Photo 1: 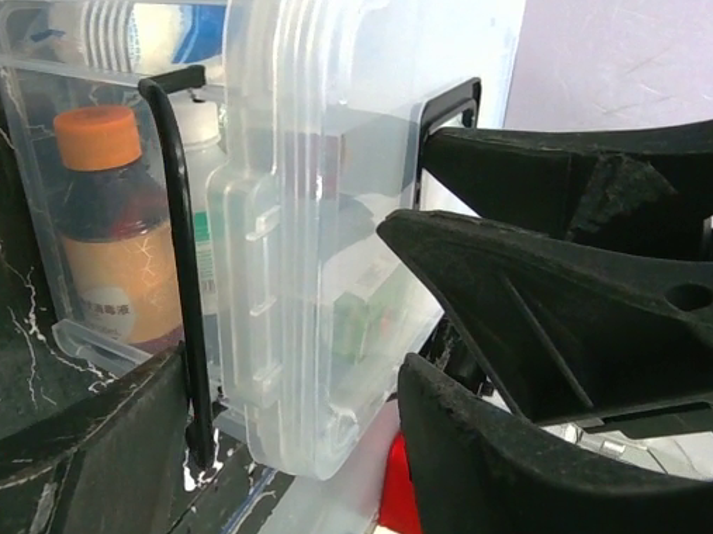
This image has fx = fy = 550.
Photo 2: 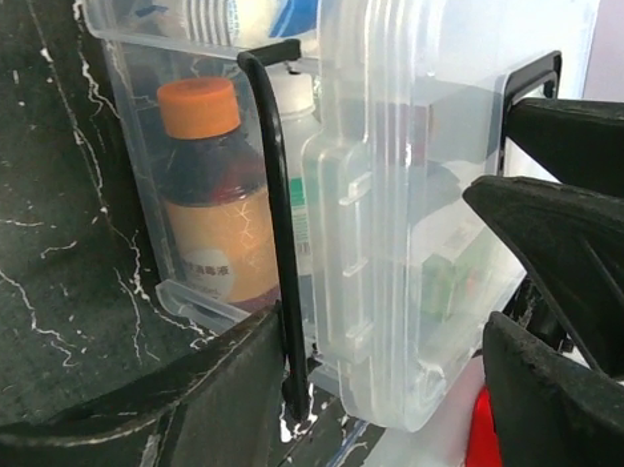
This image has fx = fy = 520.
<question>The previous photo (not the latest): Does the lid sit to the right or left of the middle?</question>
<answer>left</answer>
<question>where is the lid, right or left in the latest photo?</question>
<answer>left</answer>
